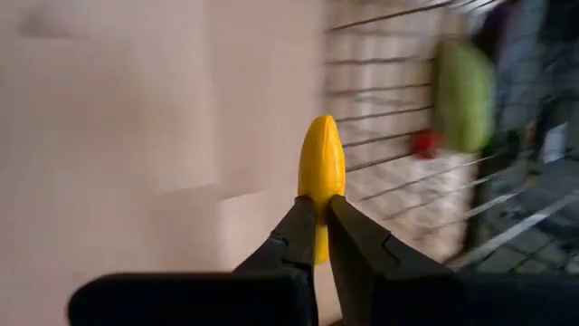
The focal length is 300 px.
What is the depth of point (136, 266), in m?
0.208
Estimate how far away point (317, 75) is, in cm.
24.8
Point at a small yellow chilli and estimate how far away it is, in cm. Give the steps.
Location: (322, 168)
Edges: (318, 264), (324, 116)
Span in pixels = √((324 − 318)² + (264 − 116)²) = 148 px
Real span ≈ 5.4 cm
Distance = focal length × real span / span in pixels = 300 × 5.4 / 148 = 10.9 cm
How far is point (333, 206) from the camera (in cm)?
9.5
